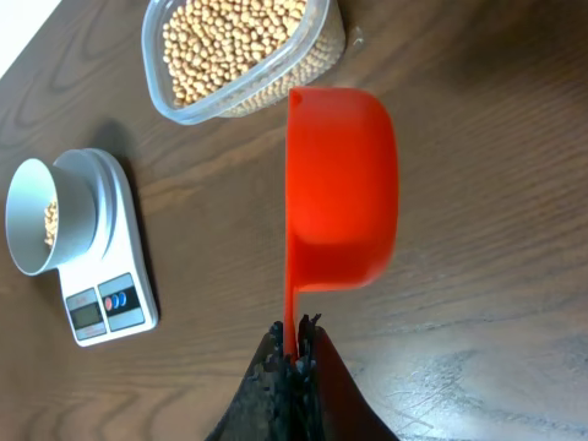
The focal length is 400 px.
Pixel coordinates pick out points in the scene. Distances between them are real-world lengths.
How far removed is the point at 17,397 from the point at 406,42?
2.343 feet

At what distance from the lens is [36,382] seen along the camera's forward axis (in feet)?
1.848

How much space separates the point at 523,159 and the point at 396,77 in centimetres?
10.0

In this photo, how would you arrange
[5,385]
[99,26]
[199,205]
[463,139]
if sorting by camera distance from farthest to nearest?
[5,385] > [99,26] > [199,205] > [463,139]

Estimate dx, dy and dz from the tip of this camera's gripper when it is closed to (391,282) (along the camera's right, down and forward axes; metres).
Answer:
(0.070, 0.008, 0.182)

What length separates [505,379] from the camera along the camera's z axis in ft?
0.783

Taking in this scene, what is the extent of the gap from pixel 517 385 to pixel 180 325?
29.2cm

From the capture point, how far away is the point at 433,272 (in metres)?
0.262

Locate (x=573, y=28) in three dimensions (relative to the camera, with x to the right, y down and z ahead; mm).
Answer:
(156, -107, 222)

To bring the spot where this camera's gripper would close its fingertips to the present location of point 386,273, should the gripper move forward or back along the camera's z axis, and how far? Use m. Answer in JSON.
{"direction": "forward", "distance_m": 0.185}

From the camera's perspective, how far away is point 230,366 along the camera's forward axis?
35.8 centimetres

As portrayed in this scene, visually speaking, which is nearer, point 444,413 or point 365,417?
point 365,417

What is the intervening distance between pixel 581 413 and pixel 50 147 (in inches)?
24.89

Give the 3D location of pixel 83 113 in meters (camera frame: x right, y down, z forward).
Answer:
(-0.269, -0.137, 0.499)

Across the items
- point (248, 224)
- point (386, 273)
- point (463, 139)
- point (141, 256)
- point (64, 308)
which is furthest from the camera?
point (64, 308)

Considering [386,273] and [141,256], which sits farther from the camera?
[141,256]

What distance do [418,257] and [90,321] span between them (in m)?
0.383

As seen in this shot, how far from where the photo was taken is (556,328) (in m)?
0.225

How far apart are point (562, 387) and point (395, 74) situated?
0.218 meters

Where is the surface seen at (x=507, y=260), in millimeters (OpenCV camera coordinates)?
(127, 24, 239)

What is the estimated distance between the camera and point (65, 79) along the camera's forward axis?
526mm

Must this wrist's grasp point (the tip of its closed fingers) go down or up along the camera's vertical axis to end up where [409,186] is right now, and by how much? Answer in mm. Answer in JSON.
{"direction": "up", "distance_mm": 57}

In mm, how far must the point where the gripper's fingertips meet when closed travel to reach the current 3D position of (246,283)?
257

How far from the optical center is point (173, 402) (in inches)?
15.74

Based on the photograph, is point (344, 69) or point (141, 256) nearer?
point (344, 69)

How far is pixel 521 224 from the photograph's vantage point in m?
0.235

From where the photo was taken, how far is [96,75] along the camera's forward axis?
19.13 inches
